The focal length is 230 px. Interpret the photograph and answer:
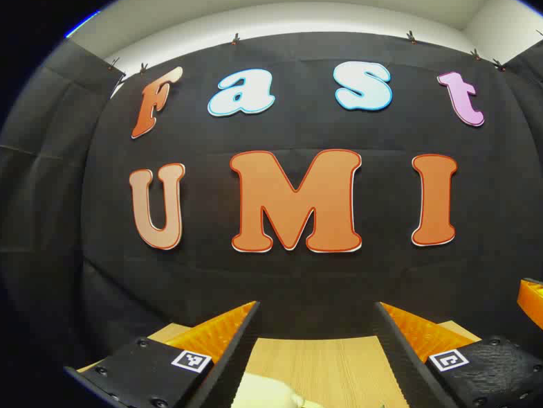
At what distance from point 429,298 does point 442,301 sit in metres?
0.070

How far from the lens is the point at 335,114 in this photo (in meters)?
0.657

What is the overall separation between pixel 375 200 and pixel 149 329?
110.7 cm

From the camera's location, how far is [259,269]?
0.674 m

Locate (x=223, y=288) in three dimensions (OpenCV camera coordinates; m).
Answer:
(-0.175, 0.317, 0.689)

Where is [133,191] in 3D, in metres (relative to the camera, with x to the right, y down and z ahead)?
(-0.553, -0.058, 0.757)

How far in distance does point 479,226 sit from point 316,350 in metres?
0.837

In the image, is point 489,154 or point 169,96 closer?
point 489,154

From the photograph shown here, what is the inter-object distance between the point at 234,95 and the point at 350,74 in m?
0.434

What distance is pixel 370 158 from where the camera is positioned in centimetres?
63.3

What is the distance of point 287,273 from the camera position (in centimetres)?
66.1

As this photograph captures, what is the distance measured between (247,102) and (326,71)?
1.053 ft

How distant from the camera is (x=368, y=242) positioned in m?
0.623

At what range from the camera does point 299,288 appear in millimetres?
655

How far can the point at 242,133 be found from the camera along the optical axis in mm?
701

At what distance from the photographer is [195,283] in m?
0.703

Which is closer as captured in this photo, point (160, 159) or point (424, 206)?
point (424, 206)

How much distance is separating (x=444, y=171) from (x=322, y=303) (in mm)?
660

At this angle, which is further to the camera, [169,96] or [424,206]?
[169,96]

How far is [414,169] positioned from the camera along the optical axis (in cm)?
60.5

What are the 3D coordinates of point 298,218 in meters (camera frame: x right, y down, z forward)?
(0.080, 0.049, 0.655)
